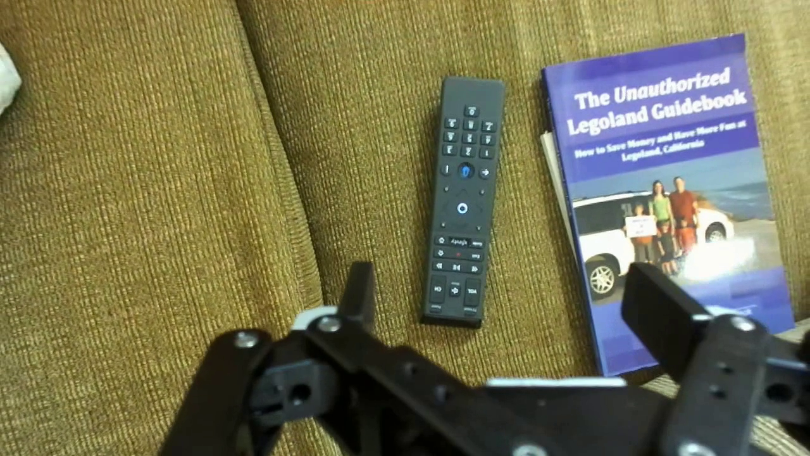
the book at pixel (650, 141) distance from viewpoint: 13.8in
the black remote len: 7.0in
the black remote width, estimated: 1.7in
